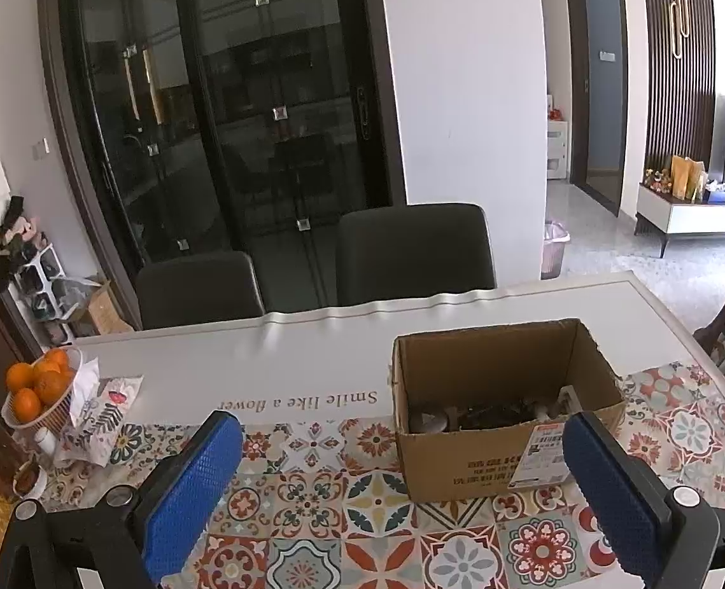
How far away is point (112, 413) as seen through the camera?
0.581 m

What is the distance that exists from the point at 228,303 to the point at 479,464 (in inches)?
27.20

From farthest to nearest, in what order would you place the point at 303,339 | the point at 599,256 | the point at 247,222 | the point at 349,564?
the point at 599,256
the point at 247,222
the point at 303,339
the point at 349,564

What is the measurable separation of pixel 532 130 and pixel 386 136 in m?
0.585

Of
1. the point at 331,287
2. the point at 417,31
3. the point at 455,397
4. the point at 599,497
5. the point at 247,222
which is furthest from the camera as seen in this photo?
the point at 331,287

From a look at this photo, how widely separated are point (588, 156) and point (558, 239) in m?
1.936

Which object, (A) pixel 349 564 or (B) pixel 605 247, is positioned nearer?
(A) pixel 349 564

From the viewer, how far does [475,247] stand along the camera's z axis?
90.9 cm

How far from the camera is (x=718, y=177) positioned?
196.8 cm

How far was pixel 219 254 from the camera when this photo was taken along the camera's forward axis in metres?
0.875

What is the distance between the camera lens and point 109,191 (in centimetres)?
165.1

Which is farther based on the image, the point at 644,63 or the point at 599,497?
the point at 644,63

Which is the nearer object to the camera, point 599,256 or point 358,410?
point 358,410

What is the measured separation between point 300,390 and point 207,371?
0.210m

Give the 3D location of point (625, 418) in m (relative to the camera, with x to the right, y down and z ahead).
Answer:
(0.374, 0.179, 0.450)

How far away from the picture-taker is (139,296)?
921 mm

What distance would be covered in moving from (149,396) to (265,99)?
1253 millimetres

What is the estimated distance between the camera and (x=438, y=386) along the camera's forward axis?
495 millimetres

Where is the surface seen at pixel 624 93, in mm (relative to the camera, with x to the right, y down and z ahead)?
(1837, -1487, 2082)

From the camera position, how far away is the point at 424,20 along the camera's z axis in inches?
45.46

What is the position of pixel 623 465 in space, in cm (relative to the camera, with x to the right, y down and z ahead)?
(6.1, 4.1, 7.1)

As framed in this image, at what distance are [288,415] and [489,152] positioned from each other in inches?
50.49

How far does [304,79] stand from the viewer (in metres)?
1.390
